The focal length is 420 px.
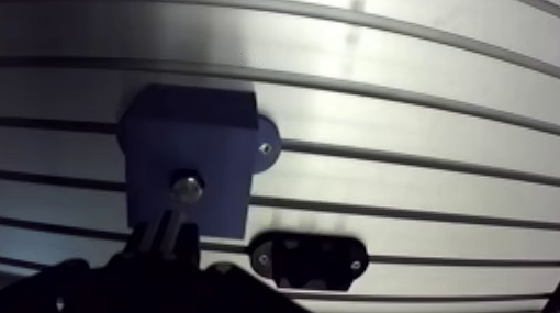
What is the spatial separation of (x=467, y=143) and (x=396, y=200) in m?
0.08

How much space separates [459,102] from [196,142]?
20.8 centimetres

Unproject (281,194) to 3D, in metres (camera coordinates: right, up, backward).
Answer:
(0.001, -0.030, -0.327)

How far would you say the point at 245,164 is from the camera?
0.24m

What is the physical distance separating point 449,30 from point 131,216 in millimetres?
253

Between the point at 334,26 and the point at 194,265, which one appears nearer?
the point at 194,265

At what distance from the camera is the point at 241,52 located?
0.28m

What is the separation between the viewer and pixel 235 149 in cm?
23.3

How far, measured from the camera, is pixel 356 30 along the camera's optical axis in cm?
27.7

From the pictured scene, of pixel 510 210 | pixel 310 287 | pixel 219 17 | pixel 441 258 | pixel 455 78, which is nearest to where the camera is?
pixel 219 17

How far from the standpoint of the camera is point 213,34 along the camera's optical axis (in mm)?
271

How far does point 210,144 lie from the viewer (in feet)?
0.76

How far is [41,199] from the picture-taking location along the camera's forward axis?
31.5cm

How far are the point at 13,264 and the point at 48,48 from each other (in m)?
0.23

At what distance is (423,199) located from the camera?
34.0 cm

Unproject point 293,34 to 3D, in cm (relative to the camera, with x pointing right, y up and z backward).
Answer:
(1.0, 8.2, -27.5)

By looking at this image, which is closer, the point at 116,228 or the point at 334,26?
the point at 334,26
